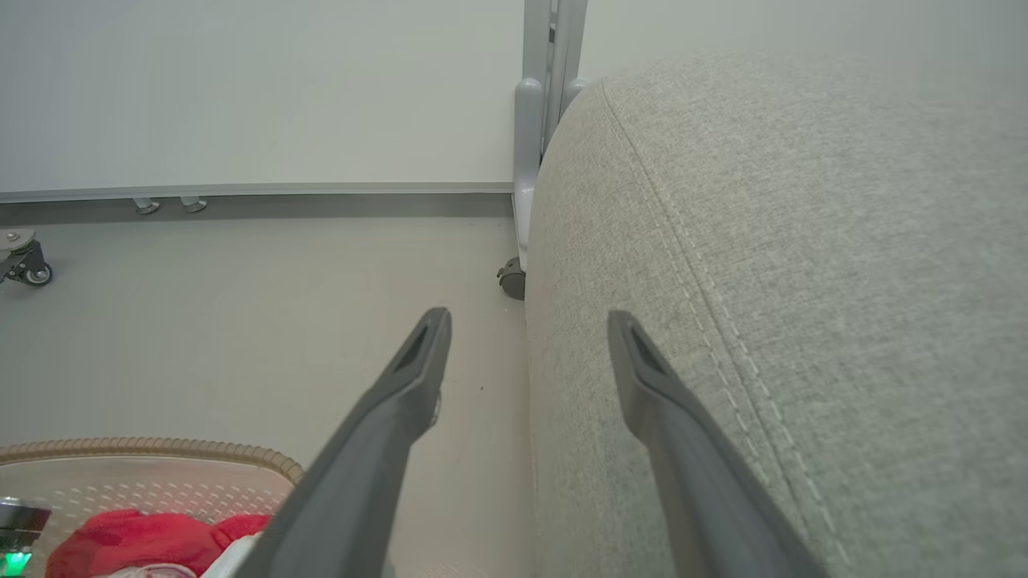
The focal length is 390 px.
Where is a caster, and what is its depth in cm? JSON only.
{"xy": [512, 281], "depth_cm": 55.3}
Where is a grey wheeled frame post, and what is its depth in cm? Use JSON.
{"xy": [522, 161], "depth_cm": 61.1}
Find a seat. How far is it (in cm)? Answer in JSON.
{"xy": [802, 281], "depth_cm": 11.7}
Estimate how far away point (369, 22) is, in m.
0.48
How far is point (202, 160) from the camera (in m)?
0.59
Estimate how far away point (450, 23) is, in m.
0.49
